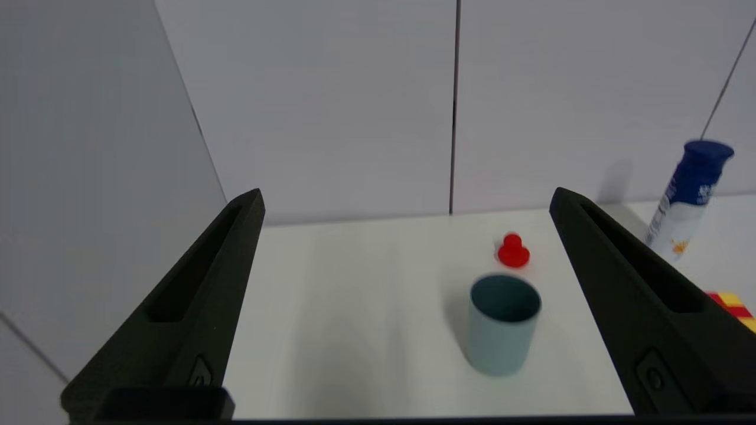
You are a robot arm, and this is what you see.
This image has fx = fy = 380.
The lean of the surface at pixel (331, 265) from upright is 90 degrees.
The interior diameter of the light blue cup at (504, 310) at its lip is 0.067m.
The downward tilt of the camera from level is 35 degrees.
